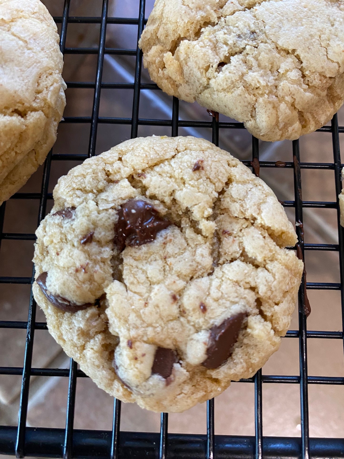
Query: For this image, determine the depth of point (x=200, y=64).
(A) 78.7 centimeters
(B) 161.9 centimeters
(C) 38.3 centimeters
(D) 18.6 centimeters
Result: D
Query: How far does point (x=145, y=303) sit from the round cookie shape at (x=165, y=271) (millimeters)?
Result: 10 millimeters
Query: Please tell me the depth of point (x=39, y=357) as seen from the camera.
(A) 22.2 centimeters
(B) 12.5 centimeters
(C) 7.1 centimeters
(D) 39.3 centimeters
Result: A
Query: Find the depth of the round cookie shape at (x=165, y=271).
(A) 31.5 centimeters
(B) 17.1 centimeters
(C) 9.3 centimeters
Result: B
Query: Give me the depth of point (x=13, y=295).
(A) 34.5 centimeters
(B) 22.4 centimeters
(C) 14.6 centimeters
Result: B
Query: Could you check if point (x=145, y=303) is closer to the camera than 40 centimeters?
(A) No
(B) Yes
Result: B
